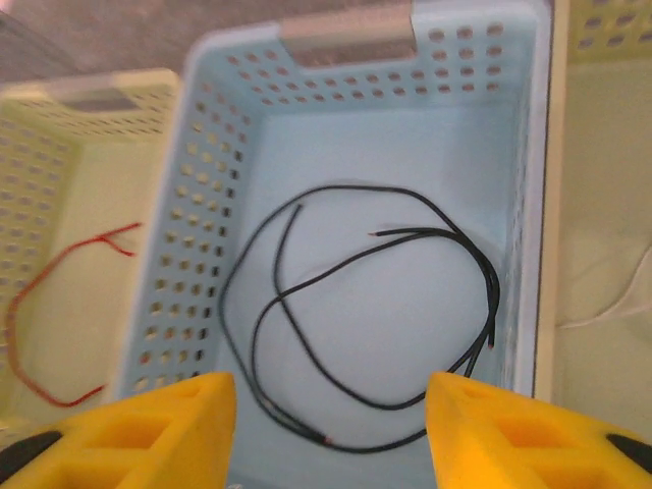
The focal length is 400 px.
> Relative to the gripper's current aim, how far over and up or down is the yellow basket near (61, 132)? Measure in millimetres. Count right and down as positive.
[-259, 0]
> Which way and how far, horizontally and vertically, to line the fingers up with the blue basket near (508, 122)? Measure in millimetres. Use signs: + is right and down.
[115, -29]
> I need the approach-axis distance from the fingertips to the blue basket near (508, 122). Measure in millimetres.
195
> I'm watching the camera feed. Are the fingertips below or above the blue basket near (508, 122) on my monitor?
below
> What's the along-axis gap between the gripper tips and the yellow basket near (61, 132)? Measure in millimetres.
319
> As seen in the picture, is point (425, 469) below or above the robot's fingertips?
below
